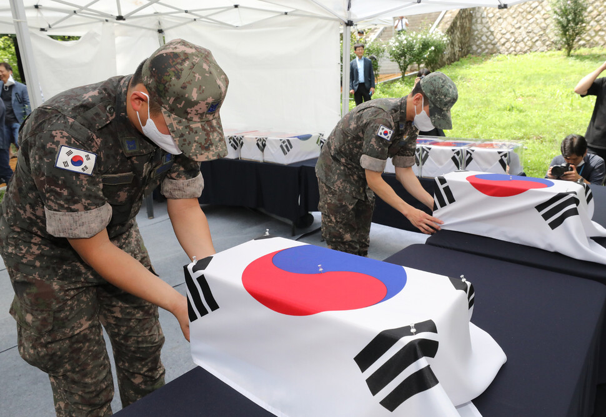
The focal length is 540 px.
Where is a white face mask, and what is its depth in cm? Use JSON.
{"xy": [157, 134], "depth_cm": 119.4}
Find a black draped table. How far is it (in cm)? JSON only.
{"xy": [288, 190], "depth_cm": 340.6}
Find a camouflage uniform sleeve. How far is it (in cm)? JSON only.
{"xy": [67, 185], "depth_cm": 116.1}
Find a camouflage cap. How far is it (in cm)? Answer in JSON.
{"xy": [188, 97], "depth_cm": 111.0}
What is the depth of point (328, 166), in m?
2.222
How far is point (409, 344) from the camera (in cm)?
93.2
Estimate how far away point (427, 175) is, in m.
2.839
